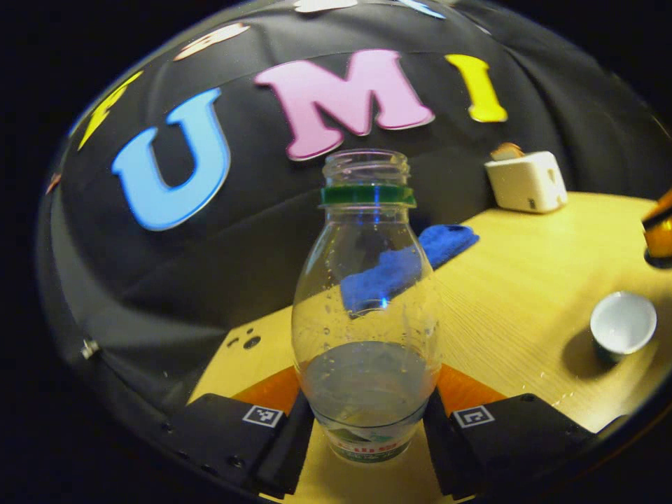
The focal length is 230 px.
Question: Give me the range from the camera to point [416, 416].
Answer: I'd say 7.1 centimetres.

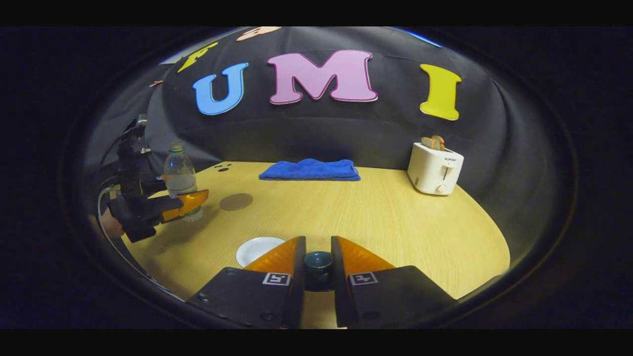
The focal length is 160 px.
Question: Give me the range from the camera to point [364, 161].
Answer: I'd say 63.6 centimetres.

